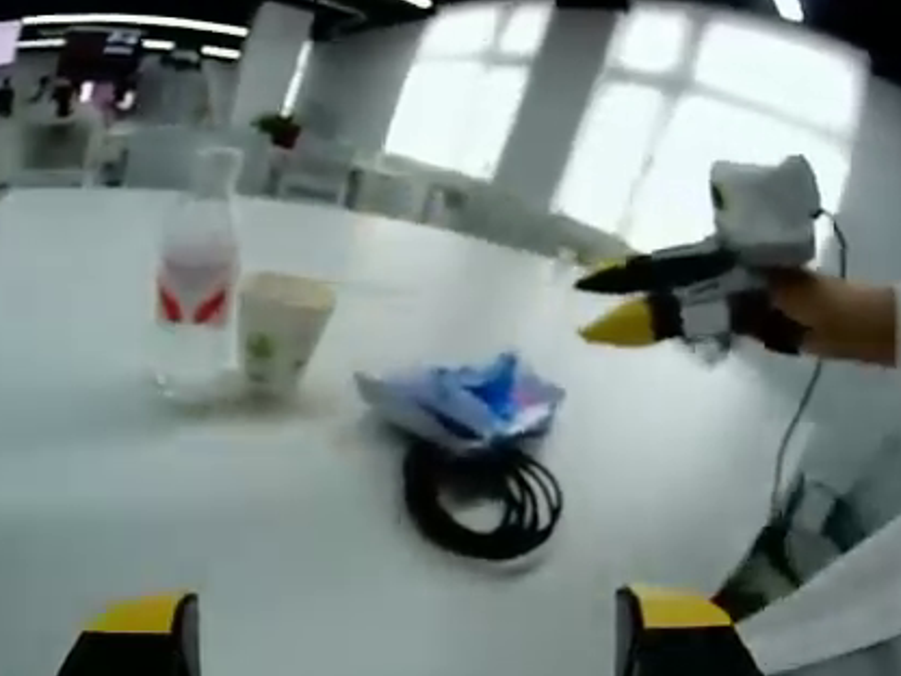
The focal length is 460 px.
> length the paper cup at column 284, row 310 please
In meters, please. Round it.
0.10 m
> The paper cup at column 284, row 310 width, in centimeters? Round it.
6 cm
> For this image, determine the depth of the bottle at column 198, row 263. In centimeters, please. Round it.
26 cm
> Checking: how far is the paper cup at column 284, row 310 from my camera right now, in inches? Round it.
12 in
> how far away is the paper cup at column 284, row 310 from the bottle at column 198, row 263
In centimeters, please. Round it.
7 cm
